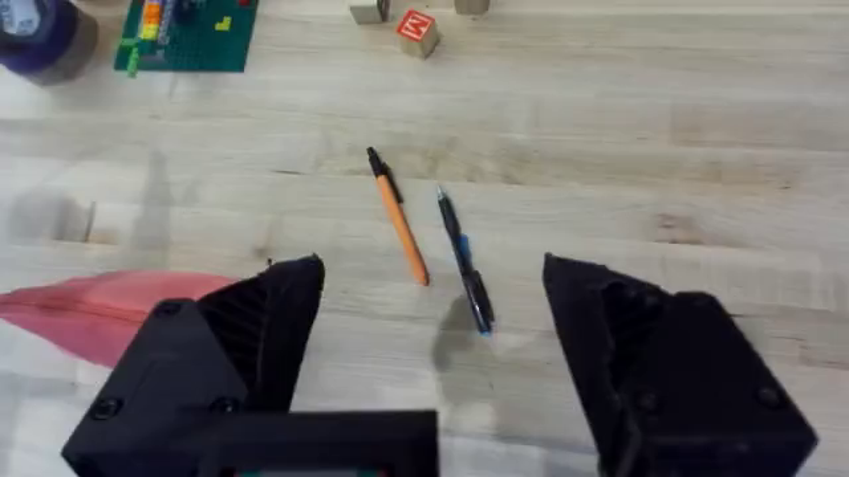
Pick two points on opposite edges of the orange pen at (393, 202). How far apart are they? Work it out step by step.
True size ≈ 14.6 cm
Edges: (372, 148), (425, 285)
Size in the image = √((425 - 372)² + (285 - 148)²) = 147 px
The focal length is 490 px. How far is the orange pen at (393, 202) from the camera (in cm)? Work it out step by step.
Distance from the camera = focal length · true size / size in the image = 490 · 14.6 / 147 = 48.7 cm
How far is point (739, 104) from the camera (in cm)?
43.8
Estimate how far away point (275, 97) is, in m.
0.51
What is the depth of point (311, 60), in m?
0.52
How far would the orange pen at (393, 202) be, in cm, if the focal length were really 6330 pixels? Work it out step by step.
Distance from the camera = focal length · true size / size in the image = 6330 · 14.6 / 147 = 628.7 cm
